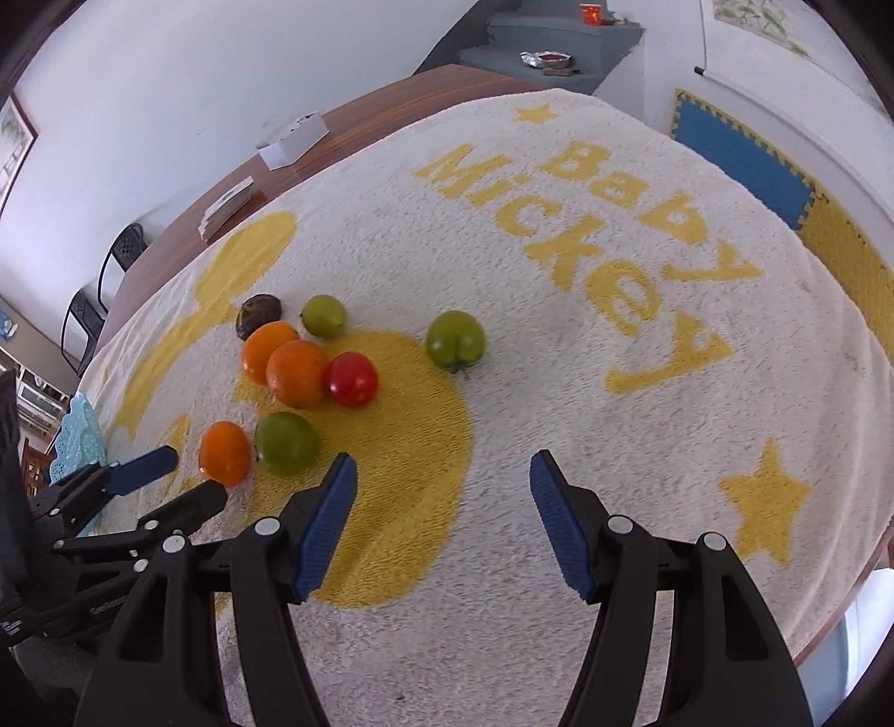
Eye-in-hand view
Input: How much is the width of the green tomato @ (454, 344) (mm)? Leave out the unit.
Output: 29
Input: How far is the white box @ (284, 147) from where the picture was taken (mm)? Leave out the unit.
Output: 410
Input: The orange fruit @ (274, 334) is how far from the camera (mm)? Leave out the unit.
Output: 190
